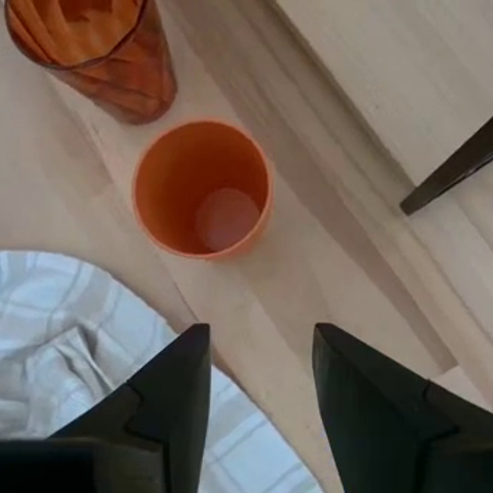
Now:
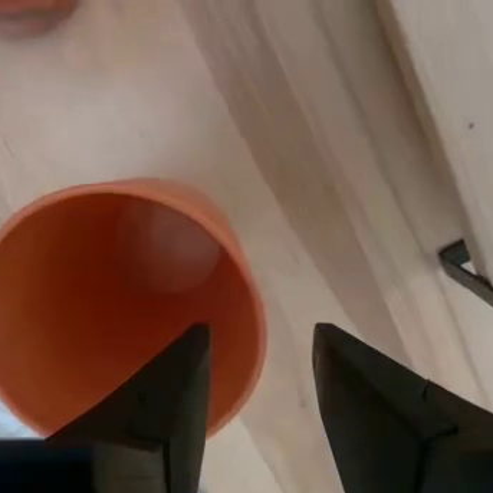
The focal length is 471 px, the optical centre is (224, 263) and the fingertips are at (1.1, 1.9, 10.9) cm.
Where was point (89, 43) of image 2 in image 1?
[179, 121]
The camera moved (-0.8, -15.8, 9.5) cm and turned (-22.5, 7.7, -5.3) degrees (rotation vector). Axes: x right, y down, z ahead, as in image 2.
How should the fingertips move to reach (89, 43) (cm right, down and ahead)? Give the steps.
Match in image 1: (179, 121)
Lens distortion: small
Without the rotation = (179, 121) rotated by (22.5, -7.7, 5.3) degrees = (121, -138)
Disparity in y = -138 - 43 = -181 px
Pixels from centre = -138 - 263 = -401 px
Depth = (focal length · move down - pixels from centre · move ahead) / disparity = (471 · (-15.8) - (-401) · 9.5) / (-181) = (-7441.8 - (-3809.5)) / (-181) = -3632.3 / (-181) = 20.1 cm
Right of the camera = (x - centre x) · depth / focal length = (89 - 224) · 20.1 / 471 = -5.8 cm
Down from the camera = (y - centre y) · depth / focal length = (43 - 263) · 20.1 / 471 = -9.4 cm
Offset = (right, down, depth) - fingertips = (-5.8, -9.4, 20.1) - (1.1, 1.9, 10.9) = (-6.9, -11.3, 9.2) cm
Between the fingers? no
